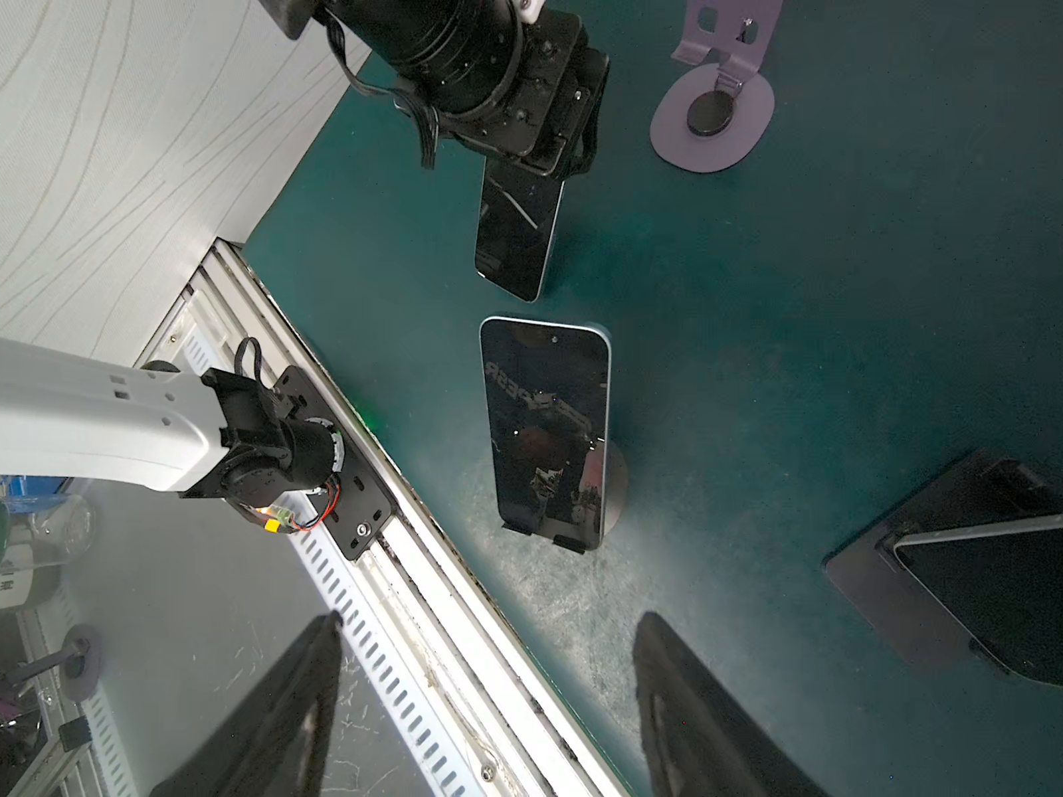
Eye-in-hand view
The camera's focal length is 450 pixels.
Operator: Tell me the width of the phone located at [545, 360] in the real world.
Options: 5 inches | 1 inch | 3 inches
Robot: 3 inches
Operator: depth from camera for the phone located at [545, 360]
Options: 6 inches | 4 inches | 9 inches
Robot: 9 inches
